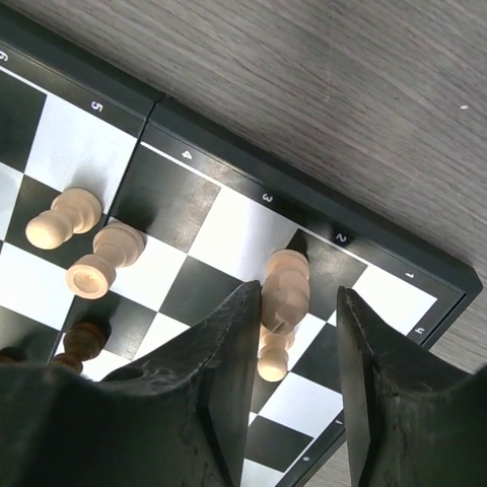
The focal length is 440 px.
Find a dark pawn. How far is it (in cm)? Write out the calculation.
Pixel: (85, 339)
Endpoints: (64, 339), (95, 356)
Size in pixels = √((95 − 64)² + (356 − 339)²) = 35 px
True size ≈ 1.4 cm
Distance = focal length × true size ÷ size in pixels = 440 × 1.4 ÷ 35 = 17.6 cm
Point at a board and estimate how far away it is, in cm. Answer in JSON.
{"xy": [10, 121], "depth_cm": 15.0}
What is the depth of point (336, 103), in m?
0.16
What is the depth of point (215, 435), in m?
0.08
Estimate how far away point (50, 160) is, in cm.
15.6
